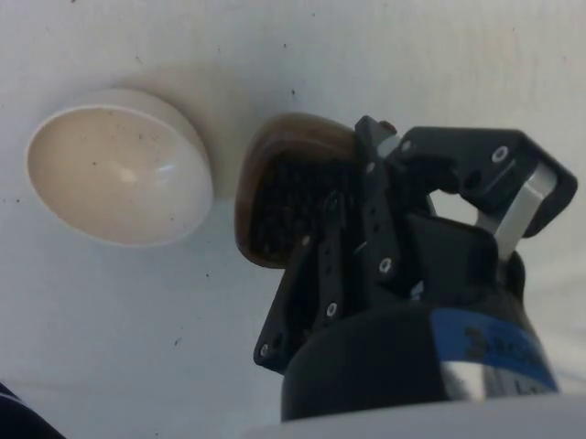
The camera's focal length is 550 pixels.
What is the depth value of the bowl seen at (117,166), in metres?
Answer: Approximately 0.415 metres.
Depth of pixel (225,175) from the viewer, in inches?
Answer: Approximately 16.9 inches.
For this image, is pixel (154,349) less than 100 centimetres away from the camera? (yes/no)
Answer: Yes.
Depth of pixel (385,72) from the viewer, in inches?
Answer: Approximately 14.5 inches.
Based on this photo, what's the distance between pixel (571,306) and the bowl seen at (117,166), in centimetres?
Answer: Approximately 42.9 centimetres.
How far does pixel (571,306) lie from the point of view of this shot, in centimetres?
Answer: Approximately 53.4 centimetres.
